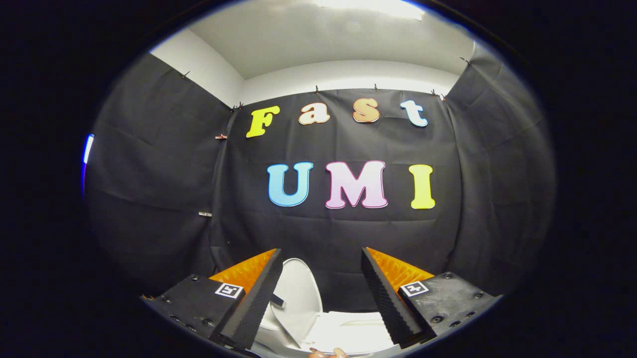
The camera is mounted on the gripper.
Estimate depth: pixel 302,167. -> Approx. 96.8 cm
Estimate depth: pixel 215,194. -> Approx. 100.3 cm
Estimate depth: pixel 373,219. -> Approx. 82.9 cm
